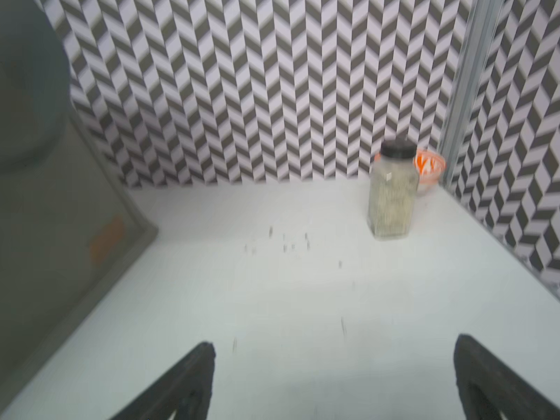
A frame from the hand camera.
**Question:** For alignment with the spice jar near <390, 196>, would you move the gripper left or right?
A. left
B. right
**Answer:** B

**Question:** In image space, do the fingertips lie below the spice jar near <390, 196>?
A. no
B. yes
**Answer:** B

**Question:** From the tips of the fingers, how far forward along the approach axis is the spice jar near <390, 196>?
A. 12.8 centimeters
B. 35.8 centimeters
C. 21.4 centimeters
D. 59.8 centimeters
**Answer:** C

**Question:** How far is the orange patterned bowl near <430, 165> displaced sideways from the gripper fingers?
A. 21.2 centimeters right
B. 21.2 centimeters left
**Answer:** A

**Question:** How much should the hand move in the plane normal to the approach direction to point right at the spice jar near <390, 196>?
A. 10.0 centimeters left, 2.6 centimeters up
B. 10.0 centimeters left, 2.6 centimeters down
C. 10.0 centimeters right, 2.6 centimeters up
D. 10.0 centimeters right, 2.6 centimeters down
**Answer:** D

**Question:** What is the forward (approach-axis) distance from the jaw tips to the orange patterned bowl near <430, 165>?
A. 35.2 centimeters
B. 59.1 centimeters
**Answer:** A

